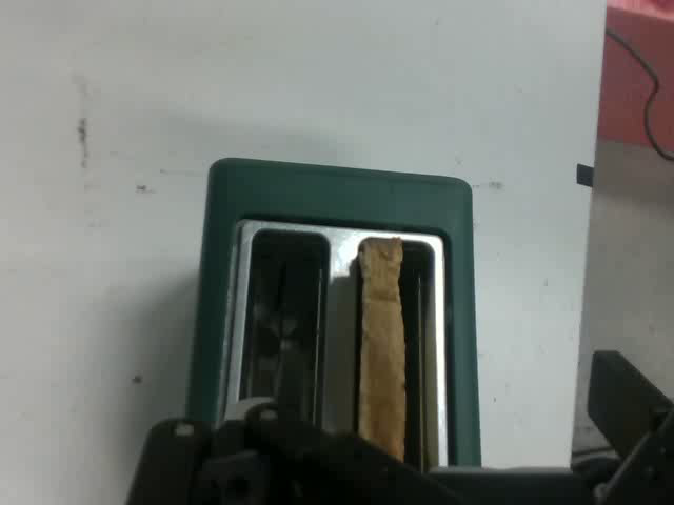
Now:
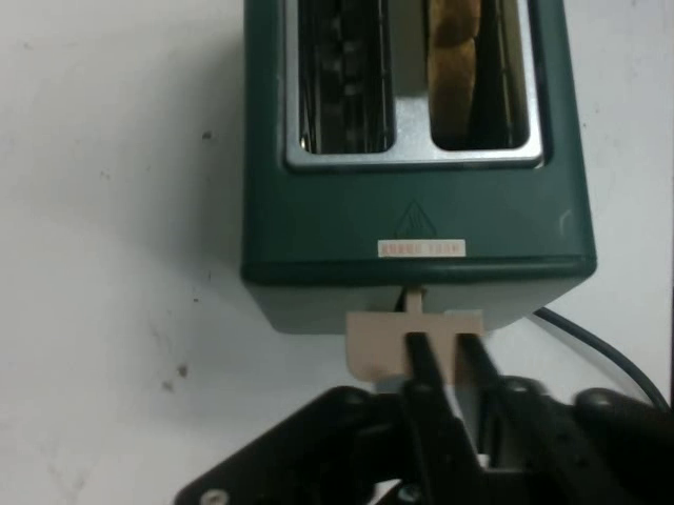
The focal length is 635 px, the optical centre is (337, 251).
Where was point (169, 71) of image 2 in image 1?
[109, 307]
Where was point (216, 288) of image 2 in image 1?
out of view
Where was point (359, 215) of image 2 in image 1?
out of view
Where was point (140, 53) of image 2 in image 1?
[83, 285]
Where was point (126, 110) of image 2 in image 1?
[60, 345]
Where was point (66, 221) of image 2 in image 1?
out of view
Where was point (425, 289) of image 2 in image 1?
out of view
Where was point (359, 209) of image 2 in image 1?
out of view
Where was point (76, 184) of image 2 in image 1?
out of view
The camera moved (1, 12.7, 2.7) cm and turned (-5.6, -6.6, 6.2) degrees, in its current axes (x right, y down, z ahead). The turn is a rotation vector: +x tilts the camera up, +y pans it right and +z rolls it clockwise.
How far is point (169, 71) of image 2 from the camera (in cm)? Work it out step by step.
Match in image 1: (109, 307)
Lens distortion: small
With the camera's turn undone = (109, 307) rotated by (5.6, 6.6, -6.2) degrees = (193, 264)
Shift in y = 264 - 71 = 193 px
Pixels from centre = 264 - 251 = 13 px
Depth = (focal length * move down - pixels from centre * move ahead) / shift = (635 * 12.7 - 13 * 2.7) / 193 = (8064.5 - 35.1) / 193 = 8029.4 / 193 = 41.6 cm
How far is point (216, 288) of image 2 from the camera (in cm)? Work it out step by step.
Match in image 1: out of view, so can't triangulate
Estimated depth ~ 38.5 cm
